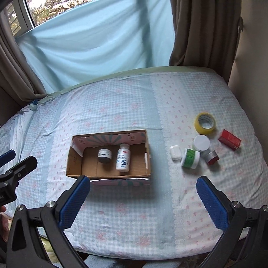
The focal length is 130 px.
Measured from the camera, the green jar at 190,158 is 396 millimeters away.
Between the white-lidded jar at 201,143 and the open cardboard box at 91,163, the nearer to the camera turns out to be the white-lidded jar.
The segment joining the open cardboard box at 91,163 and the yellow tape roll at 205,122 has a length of 538 millimeters.
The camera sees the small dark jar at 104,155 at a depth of 475 millimeters.
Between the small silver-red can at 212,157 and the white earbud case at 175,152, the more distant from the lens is the white earbud case.
